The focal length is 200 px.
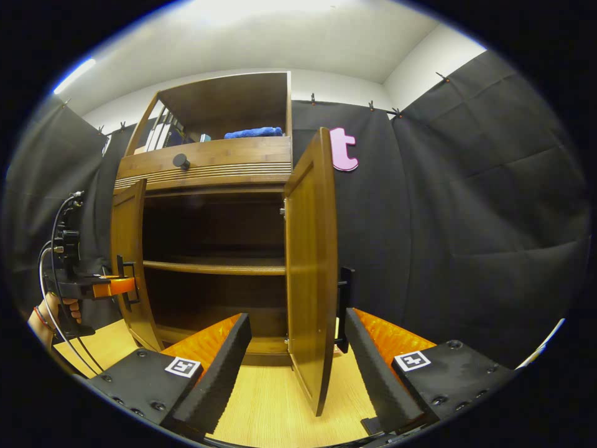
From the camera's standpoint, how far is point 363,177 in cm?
100.0

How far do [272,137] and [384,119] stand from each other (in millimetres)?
1023

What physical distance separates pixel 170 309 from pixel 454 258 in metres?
1.30

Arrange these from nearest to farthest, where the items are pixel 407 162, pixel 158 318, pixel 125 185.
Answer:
pixel 125 185 < pixel 158 318 < pixel 407 162

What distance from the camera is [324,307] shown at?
0.638 feet

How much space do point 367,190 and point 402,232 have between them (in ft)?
1.02

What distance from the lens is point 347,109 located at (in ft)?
3.58

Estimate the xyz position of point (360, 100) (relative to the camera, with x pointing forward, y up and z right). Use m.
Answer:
(1.157, 1.034, 0.464)

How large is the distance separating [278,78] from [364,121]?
686 mm

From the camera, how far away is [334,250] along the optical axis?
0.19 m

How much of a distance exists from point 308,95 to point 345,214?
38.81 inches

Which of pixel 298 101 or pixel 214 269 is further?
pixel 298 101

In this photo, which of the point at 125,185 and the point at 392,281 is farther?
the point at 392,281

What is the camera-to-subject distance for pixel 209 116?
0.83 meters

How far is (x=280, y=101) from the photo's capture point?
2.515ft

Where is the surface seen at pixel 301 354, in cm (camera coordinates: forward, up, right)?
(30.5, -28.2, 0.9)

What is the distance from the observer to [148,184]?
447 millimetres

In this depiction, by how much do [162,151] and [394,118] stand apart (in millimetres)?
1393

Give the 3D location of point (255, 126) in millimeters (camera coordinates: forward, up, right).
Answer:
(910, 582, -220)

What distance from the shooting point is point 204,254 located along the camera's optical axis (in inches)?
31.37

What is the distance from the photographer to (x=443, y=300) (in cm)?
65.6

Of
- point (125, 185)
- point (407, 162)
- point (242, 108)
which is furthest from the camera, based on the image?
point (407, 162)

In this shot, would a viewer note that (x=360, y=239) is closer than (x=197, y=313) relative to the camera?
No
